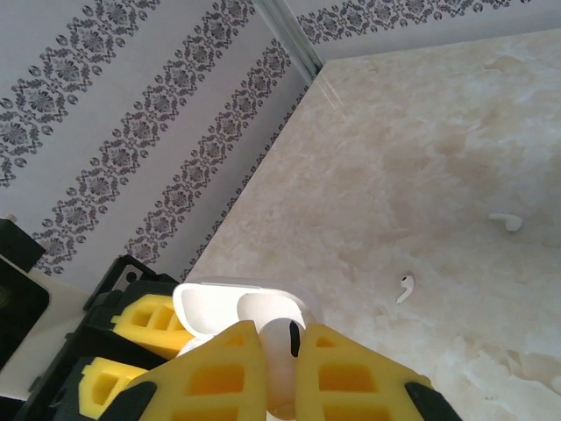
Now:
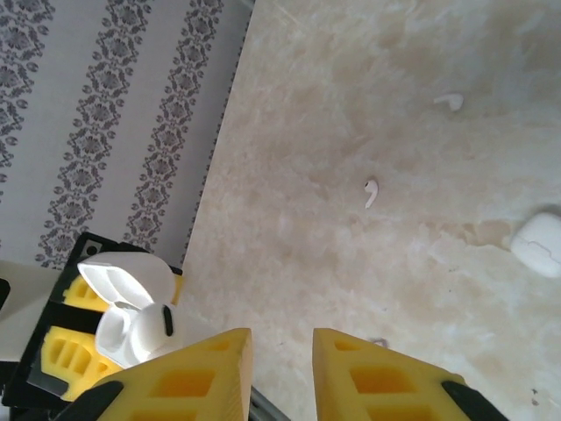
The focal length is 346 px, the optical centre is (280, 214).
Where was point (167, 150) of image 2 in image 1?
[191, 185]
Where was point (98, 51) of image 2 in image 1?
[162, 75]
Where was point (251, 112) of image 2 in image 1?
[287, 174]
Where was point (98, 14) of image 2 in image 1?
[174, 44]
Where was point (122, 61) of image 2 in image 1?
[179, 91]
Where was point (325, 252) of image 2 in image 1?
hidden
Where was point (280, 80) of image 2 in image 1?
[326, 153]
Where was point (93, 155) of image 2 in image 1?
[119, 168]
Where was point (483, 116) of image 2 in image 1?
[540, 244]
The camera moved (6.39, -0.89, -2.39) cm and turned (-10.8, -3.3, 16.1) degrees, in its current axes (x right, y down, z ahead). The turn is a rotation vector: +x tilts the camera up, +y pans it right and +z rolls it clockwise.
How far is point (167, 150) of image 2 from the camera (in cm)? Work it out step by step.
Match in image 1: (191, 185)
Lens distortion: small
With the camera's turn undone = (191, 185) rotated by (10.8, 3.3, -16.1) degrees = (196, 143)
Parallax in x = 196 - 167 = 29 px
Pixels from centre = 196 - 280 = -84 px
Depth = (focal length × move right - pixels from centre × move ahead) / parallax = (346 × 6.39 - (-84) × (-2.39)) / 29 = (2210.94 - 200.76) / 29 = 2010.18 / 29 = 69.3 cm
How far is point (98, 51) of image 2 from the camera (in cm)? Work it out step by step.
Match in image 1: (162, 75)
Lens distortion: small
With the camera's turn undone = (162, 75) rotated by (10.8, 3.3, -16.1) degrees = (129, 37)
Parallax in x = 129 - 98 = 31 px
Pixels from centre = 129 - 280 = -151 px
Depth = (focal length × move right - pixels from centre × move ahead) / parallax = (346 × 6.39 - (-151) × (-2.39)) / 31 = (2210.94 - 360.89) / 31 = 1850.05 / 31 = 59.7 cm
